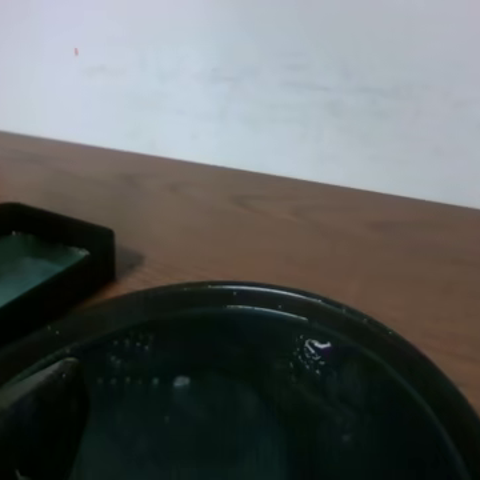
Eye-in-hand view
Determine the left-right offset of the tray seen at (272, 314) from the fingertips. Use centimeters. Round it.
It comes to 2 centimeters to the left.

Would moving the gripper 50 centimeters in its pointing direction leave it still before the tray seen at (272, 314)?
No.

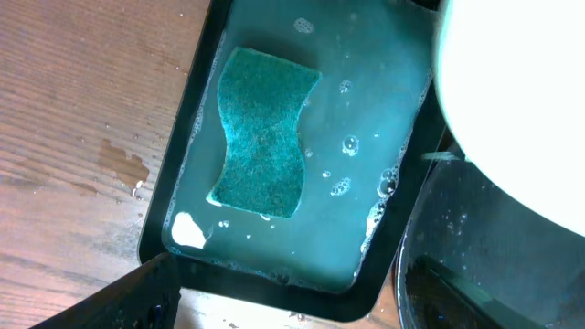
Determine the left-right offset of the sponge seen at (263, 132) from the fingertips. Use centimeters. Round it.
It comes to 2 centimeters to the left.

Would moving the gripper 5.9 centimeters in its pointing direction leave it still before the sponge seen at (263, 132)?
Yes.

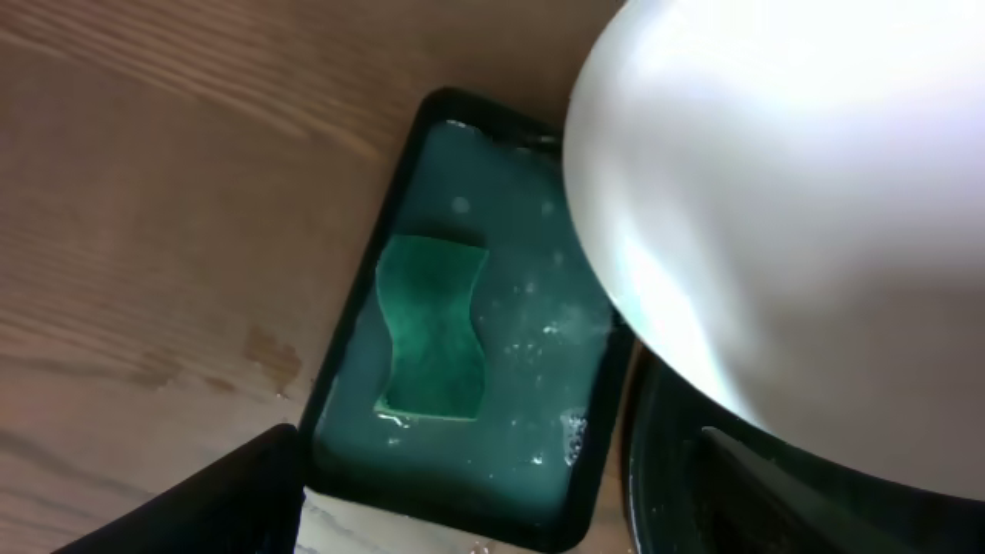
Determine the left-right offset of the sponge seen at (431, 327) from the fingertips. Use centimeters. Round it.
It comes to 4 centimeters to the left.

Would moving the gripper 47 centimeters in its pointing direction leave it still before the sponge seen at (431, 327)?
No.

